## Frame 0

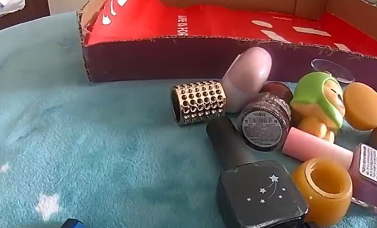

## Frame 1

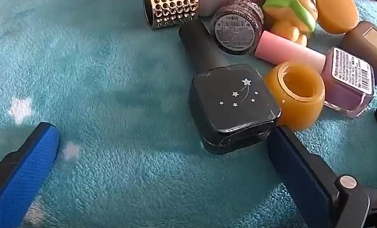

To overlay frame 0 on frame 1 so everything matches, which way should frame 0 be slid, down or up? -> up
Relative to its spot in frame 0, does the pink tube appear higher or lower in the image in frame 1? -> higher
